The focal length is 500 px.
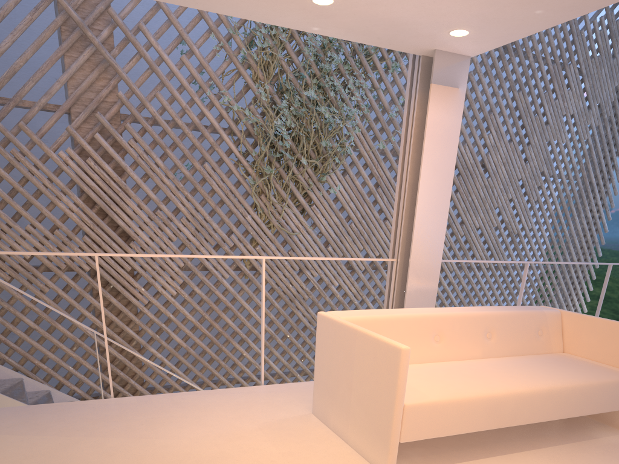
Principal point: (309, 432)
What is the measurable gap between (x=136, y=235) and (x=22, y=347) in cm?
198

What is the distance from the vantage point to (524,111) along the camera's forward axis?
3904mm

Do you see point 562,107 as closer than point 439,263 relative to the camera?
No

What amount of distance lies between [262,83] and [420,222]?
1.74m

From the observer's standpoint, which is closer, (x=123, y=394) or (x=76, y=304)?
(x=76, y=304)

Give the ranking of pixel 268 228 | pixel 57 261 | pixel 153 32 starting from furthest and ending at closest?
pixel 153 32 > pixel 268 228 > pixel 57 261

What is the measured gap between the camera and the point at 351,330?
1.40 meters

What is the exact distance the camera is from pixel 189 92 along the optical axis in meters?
2.72

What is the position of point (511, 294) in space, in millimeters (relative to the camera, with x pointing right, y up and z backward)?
(1865, 1268, -4589)

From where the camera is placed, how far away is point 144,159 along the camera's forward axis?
2.73 metres

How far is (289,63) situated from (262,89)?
31cm

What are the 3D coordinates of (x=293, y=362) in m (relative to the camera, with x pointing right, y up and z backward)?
(-0.17, 0.73, -5.22)

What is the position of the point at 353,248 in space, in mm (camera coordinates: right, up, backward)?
(320, 1321, -3583)

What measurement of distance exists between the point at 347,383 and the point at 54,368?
2.21 metres

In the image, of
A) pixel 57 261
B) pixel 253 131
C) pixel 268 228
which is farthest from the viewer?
pixel 268 228

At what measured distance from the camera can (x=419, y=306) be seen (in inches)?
80.1

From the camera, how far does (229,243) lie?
3.13 metres

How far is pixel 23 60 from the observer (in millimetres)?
2380

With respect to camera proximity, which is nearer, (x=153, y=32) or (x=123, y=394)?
(x=123, y=394)

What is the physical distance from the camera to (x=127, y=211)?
109 inches

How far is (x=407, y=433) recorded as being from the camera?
1.28m

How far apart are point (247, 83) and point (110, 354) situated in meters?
1.78

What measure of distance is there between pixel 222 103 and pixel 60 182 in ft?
3.26
